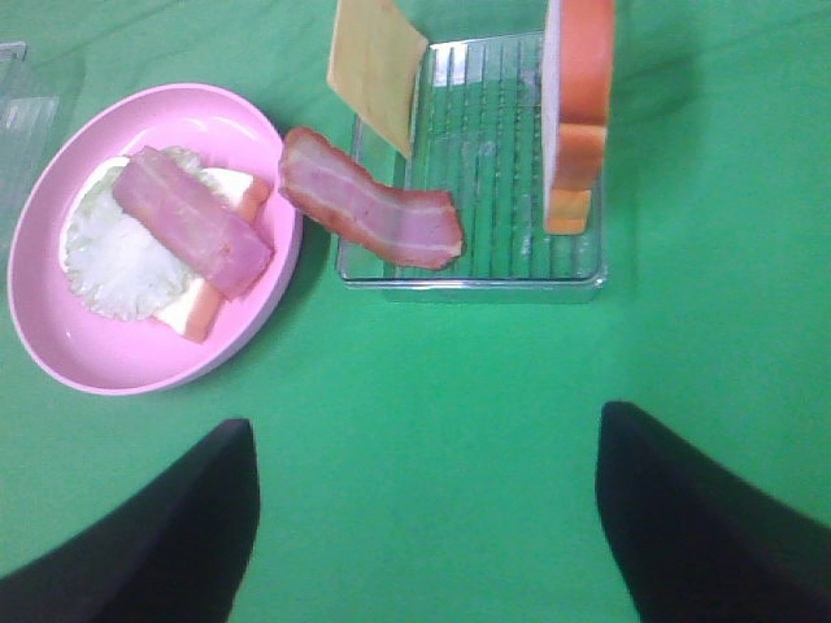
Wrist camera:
* **finger-to-plate located at 94,353 gap:** 36 cm
